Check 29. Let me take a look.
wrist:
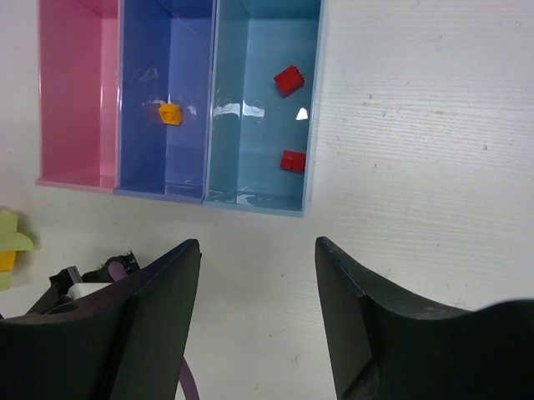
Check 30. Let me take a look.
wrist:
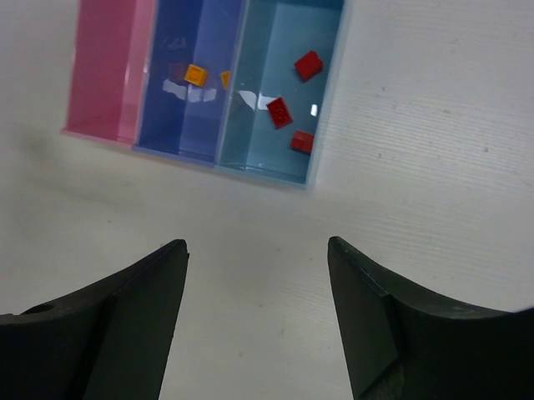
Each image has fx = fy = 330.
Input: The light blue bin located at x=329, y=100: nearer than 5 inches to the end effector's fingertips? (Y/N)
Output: N.
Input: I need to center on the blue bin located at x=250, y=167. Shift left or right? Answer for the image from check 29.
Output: The blue bin located at x=250, y=167? left.
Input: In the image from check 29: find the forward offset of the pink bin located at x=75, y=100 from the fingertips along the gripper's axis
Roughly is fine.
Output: Estimated 7 inches.
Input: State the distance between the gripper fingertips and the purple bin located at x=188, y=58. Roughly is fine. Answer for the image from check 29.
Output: 9 inches.
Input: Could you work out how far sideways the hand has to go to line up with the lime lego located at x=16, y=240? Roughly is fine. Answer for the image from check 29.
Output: It's 10 inches left.
